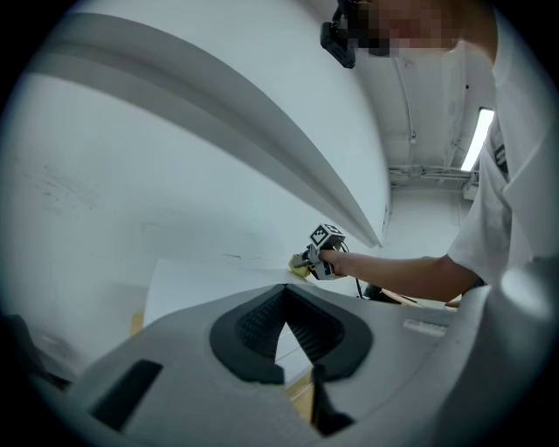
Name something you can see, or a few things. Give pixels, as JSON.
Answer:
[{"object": "lit ceiling tube", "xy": [479, 139]}]

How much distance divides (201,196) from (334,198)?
0.884m

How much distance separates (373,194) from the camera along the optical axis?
1209 mm

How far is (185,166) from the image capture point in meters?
0.335

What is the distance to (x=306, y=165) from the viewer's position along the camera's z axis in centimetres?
64.7

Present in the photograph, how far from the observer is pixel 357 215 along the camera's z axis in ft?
3.767

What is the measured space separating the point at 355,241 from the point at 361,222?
268 mm

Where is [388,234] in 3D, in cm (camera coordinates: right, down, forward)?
(235.8, 25.8, 242.0)

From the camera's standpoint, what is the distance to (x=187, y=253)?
0.366 meters

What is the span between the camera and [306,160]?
600mm

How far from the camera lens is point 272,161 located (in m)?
0.552

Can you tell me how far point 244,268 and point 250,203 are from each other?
0.266 metres

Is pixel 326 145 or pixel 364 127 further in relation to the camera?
pixel 364 127

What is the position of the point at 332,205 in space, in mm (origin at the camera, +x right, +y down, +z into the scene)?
(398, -132, 973)

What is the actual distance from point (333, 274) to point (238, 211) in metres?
0.381

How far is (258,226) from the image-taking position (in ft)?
1.788

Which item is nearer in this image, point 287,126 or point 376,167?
point 287,126

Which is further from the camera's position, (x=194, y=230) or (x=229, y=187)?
(x=229, y=187)
